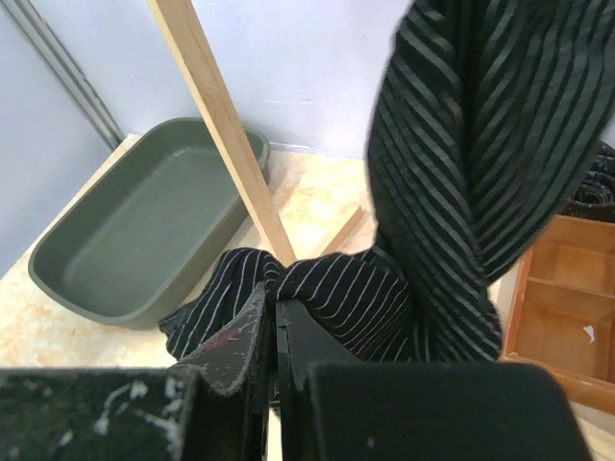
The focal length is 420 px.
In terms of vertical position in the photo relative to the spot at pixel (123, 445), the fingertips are further up.
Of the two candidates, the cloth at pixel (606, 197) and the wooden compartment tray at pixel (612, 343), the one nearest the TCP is the wooden compartment tray.
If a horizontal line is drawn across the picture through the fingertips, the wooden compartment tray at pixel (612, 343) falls below it.
